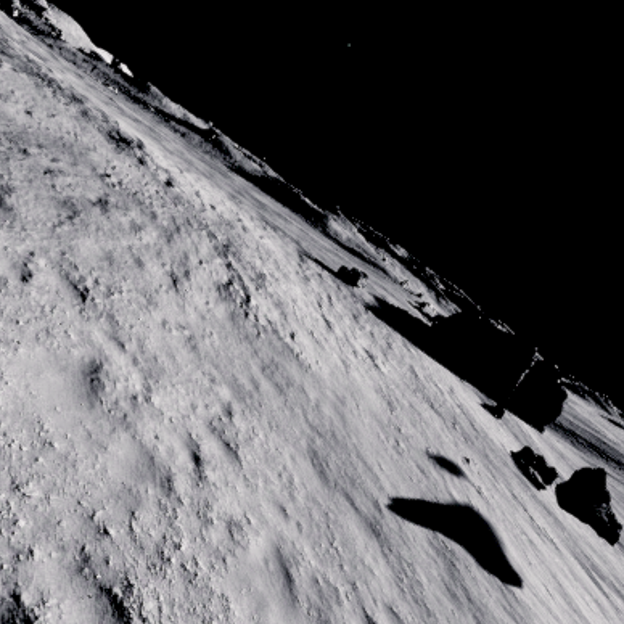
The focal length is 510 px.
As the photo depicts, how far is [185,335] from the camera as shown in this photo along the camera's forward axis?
39.1 feet

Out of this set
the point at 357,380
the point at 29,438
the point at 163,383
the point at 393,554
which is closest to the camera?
the point at 29,438

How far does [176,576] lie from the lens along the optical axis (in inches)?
252

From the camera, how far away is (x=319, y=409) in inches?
574

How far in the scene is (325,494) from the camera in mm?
11098

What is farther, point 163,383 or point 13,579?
point 163,383

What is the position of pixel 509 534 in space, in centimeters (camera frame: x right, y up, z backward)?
(721, -813, -1917)

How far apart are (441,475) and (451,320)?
137 feet

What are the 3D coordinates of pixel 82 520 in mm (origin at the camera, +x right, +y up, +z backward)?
(-2658, -2410, -6041)

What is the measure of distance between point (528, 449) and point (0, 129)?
24.1 metres

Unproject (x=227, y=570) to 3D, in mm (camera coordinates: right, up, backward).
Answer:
(-1149, -3506, -7124)

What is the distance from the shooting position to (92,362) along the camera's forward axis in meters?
8.38

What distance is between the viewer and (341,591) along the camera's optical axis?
8.76 metres

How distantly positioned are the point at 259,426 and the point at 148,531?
4.70m

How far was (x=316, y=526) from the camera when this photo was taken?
975 cm

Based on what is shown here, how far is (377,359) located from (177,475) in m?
18.5

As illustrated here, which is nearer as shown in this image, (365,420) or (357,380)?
(365,420)

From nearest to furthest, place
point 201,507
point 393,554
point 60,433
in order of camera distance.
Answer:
1. point 60,433
2. point 201,507
3. point 393,554

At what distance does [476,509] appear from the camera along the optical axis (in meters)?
18.6

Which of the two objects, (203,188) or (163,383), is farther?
(203,188)

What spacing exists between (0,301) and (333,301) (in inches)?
868

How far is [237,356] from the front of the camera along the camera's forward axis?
43.3ft

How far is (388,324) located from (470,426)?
9.95 meters
